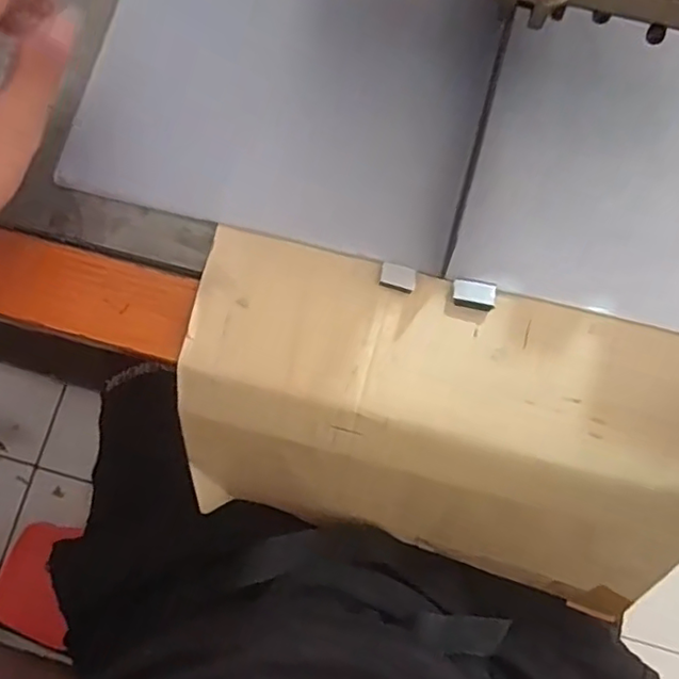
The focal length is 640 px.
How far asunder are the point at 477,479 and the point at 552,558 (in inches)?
3.54

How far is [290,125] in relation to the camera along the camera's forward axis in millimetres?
416

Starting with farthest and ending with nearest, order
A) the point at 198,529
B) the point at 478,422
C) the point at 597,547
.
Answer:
1. the point at 198,529
2. the point at 597,547
3. the point at 478,422

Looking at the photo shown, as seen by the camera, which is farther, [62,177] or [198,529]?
[198,529]

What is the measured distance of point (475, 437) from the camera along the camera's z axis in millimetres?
343

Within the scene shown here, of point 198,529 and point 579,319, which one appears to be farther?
point 198,529

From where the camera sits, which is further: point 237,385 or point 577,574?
point 577,574

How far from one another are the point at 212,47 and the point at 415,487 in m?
0.301

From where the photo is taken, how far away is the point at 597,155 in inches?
15.00

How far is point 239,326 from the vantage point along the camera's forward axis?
35.9 cm

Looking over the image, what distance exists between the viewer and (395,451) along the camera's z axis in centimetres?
35.4

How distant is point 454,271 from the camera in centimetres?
35.8

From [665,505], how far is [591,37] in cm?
27.4

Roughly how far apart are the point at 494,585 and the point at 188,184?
331 millimetres

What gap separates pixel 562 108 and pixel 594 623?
33.5cm

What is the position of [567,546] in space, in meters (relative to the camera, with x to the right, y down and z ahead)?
(0.141, 0.130, 0.388)

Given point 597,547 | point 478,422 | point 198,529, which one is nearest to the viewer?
point 478,422

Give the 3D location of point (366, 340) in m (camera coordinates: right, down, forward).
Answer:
(0.015, 0.003, 0.354)

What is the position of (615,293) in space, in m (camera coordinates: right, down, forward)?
(0.152, -0.023, 0.355)

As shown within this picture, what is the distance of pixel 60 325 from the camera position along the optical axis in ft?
1.198

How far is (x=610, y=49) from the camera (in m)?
0.396

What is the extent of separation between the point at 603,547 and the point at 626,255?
0.172m

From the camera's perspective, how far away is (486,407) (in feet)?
1.132
